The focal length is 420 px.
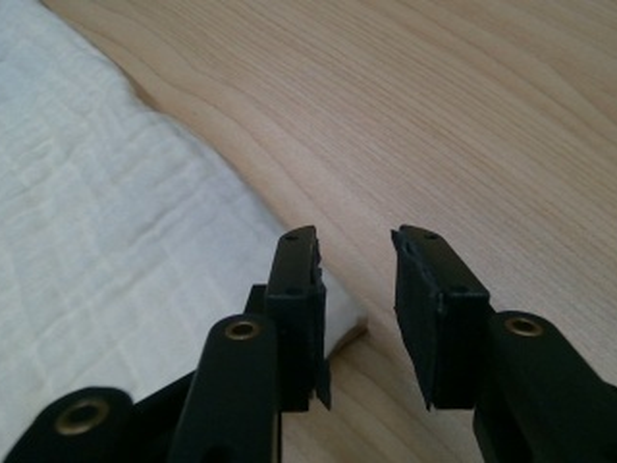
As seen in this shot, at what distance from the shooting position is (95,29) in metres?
0.209

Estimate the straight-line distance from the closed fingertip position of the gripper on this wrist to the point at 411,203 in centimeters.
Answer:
4.3

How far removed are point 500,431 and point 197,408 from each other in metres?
0.046

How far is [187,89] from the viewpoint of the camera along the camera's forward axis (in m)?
0.182

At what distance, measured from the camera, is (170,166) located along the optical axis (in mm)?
163

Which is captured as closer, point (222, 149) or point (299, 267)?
point (299, 267)

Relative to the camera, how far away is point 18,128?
0.183 m

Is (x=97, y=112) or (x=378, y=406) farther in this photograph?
(x=97, y=112)

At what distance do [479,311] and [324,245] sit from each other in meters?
0.077

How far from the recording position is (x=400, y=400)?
11.7 cm

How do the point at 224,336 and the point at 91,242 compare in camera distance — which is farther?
the point at 91,242

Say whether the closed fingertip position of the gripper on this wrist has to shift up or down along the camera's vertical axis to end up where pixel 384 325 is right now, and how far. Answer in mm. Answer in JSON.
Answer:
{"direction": "down", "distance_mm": 22}

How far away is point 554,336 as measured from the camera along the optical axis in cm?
6.4

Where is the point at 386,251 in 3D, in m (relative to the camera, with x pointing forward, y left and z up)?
(0.138, -0.026, -0.007)

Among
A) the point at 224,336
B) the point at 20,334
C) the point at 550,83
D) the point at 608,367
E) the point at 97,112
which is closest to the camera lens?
the point at 224,336

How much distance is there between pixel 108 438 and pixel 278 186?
11.1cm

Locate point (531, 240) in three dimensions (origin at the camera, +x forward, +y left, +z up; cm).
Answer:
(13.4, -7.3, -0.3)

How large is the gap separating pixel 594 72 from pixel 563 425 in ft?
0.543

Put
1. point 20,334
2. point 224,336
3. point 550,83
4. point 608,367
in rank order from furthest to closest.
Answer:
1. point 550,83
2. point 20,334
3. point 608,367
4. point 224,336

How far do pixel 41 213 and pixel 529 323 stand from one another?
0.547 ft

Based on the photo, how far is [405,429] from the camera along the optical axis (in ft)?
0.374

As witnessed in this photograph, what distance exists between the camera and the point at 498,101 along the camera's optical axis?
0.161 meters

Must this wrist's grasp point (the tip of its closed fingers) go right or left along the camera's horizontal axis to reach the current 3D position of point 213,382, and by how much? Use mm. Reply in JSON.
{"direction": "left", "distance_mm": 25}

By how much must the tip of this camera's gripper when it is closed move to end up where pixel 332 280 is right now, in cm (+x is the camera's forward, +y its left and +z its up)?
(2.2, 0.5, -0.9)

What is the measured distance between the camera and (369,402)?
4.65 inches

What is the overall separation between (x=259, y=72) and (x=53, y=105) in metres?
0.092

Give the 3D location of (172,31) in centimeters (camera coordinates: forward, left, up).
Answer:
(20.1, 6.5, 9.5)
